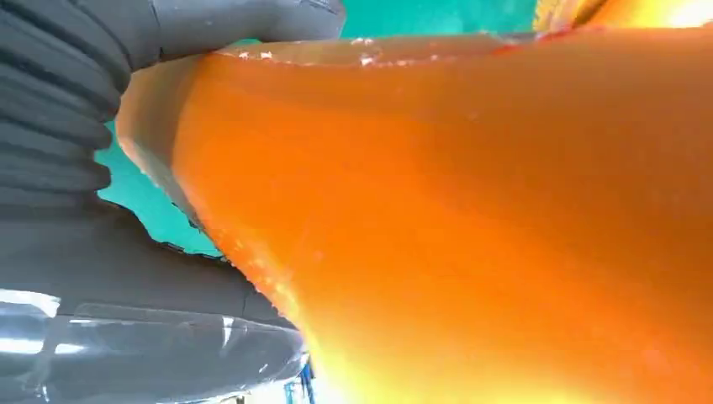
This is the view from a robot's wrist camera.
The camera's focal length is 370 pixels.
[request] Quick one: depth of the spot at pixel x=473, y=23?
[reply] That's 26.3 cm.
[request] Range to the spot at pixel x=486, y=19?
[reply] I'd estimate 26.3 cm.
